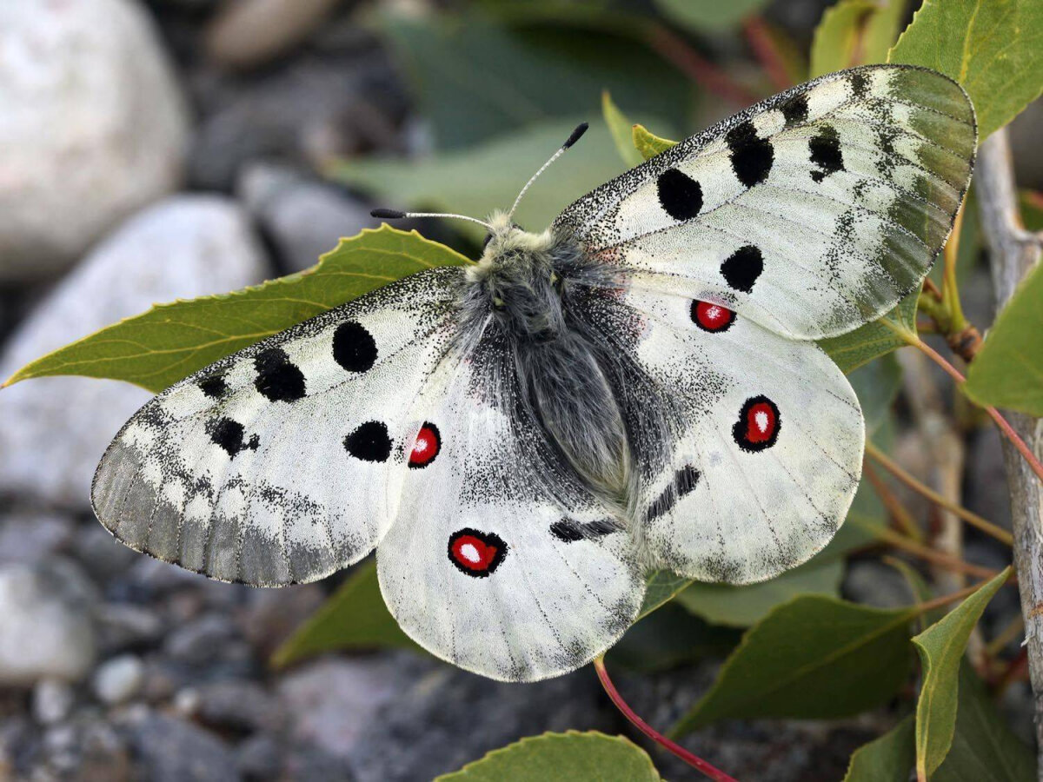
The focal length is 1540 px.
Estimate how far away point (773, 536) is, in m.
0.098
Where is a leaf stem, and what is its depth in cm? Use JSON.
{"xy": [937, 496], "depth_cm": 11.5}
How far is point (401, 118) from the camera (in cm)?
18.6
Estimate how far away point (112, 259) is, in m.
0.162
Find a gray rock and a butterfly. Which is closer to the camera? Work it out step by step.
Gray rock: pixel (301, 213), depth ≈ 16.6 cm
Butterfly: pixel (574, 391), depth ≈ 10.6 cm
Compare the depths: 10.6 < 16.6
Answer: butterfly
